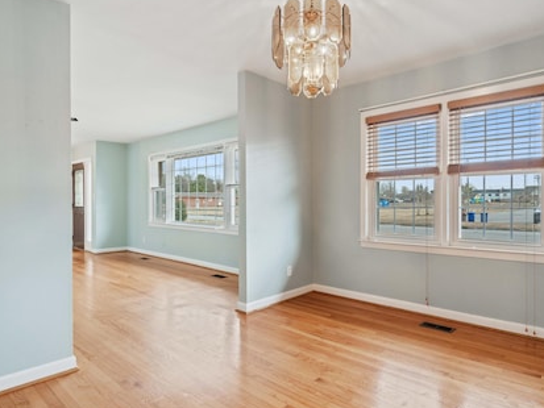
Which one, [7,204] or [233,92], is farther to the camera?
[233,92]

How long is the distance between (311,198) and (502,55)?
8.18 ft

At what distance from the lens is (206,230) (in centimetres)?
629

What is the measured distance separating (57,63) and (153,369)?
2193mm

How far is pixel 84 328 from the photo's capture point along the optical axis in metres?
3.43

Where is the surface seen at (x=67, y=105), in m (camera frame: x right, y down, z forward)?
(-1.39, -0.68, 2.60)

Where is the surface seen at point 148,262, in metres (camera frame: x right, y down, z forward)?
(-2.24, 1.08, 6.84)

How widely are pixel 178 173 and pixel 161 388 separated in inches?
206

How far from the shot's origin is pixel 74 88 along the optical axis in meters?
4.47

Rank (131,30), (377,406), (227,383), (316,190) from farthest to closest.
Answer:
(316,190), (131,30), (227,383), (377,406)

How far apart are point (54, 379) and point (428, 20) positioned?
3.63m

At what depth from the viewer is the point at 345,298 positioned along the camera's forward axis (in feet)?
13.4

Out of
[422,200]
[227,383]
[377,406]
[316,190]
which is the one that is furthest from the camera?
[316,190]

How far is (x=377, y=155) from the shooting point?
383cm

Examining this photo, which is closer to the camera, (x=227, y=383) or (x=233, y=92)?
(x=227, y=383)

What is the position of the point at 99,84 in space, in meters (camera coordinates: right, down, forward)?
(-1.96, -1.38, 4.31)

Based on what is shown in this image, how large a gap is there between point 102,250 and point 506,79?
799 centimetres

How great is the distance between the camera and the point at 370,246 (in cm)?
385

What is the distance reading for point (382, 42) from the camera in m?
2.97

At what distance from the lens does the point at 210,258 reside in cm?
624

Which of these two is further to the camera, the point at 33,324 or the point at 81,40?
the point at 81,40

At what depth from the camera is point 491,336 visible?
9.19ft

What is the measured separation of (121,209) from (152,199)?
1166mm
